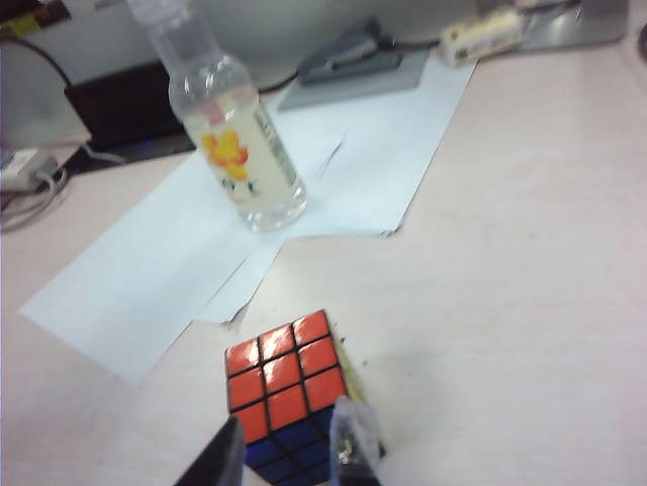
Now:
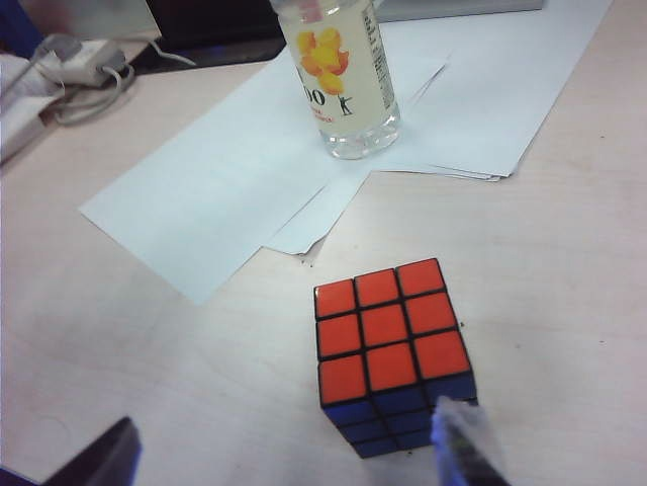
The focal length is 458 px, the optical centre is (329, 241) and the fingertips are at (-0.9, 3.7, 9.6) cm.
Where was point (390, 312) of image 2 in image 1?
[287, 360]
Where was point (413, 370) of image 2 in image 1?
[304, 406]
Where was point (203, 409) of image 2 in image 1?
[143, 480]
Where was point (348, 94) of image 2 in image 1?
[253, 179]
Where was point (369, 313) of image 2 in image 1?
[270, 365]
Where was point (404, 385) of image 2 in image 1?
[298, 420]
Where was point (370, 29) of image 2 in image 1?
[263, 125]
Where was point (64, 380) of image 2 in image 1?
[11, 476]
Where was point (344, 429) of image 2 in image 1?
[260, 470]
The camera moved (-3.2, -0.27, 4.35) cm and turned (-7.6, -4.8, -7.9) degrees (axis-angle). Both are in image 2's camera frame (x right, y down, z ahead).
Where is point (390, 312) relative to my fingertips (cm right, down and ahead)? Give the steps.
In image 1: (287, 360)
Lens distortion: small
With the camera's turn undone = (287, 360) rotated by (7.6, 4.8, 7.9) degrees = (315, 293)
Shift in x = 315 − 390 = -75 px
Pixels from centre = 315 − 329 = -14 px
Depth = (focal length × move right − pixels from centre × move ahead) ÷ shift = (458 × (-3.2) − (-14) × 4.35) ÷ (-75) = (-1465.6 − (-60.9)) ÷ (-75) = -1404.7 ÷ (-75) = 18.7 cm
Right of the camera = (x − centre x) × depth ÷ focal length = (390 − 329) × 18.7 ÷ 458 = 2.5 cm
Down from the camera = (y − centre y) × depth ÷ focal length = (312 − 241) × 18.7 ÷ 458 = 2.9 cm
Offset = (right, down, depth) − fingertips = (2.5, 2.9, 18.7) − (-0.9, 3.7, 9.6) = (3.4, -0.8, 9.1) cm
Would the fingertips close on that exact spot? no
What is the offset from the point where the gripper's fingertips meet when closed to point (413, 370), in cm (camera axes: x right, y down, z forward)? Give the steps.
In image 1: (304, 406)
Lens distortion: small
With the camera's turn undone = (304, 406) rotated by (7.6, 4.8, 7.9) degrees = (325, 338)
Shift in x = 325 − 413 = -88 px
Pixels from centre = 325 − 329 = -4 px
Depth = (focal length × move right − pixels from centre × move ahead) ÷ shift = (458 × (-3.2) − (-4) × 4.35) ÷ (-88) = (-1465.6 − (-17.4)) ÷ (-88) = -1448.2 ÷ (-88) = 16.5 cm
Right of the camera = (x − centre x) × depth ÷ focal length = (413 − 329) × 16.5 ÷ 458 = 3.0 cm
Down from the camera = (y − centre y) × depth ÷ focal length = (370 − 241) × 16.5 ÷ 458 = 4.6 cm
Offset = (right, down, depth) − fingertips = (3.0, 4.6, 16.5) − (-0.9, 3.7, 9.6) = (3.9, 0.9, 6.9) cm
Would the fingertips close on that exact spot? no
